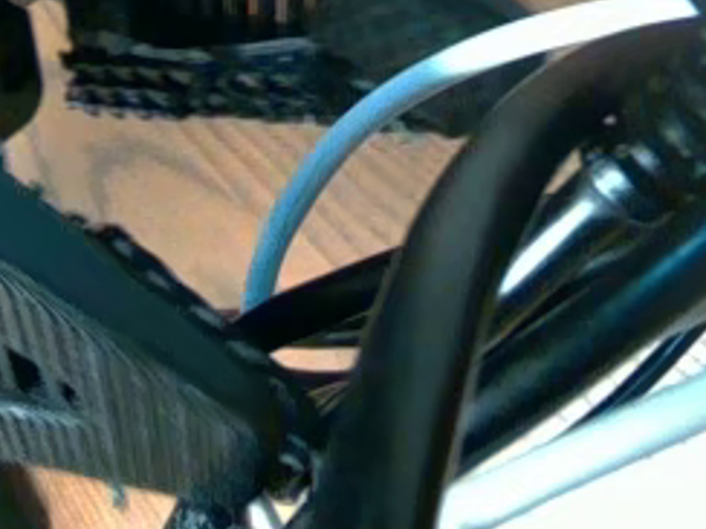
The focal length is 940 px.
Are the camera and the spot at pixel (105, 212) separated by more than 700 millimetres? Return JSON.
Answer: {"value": false}
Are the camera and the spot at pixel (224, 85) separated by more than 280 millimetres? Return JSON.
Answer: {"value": false}
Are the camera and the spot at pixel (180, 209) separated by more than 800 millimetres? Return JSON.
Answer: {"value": false}
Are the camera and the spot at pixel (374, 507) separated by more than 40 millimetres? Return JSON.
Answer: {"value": true}
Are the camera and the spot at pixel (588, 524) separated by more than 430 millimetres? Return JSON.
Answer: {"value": false}
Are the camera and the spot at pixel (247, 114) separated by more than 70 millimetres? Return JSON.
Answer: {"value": true}
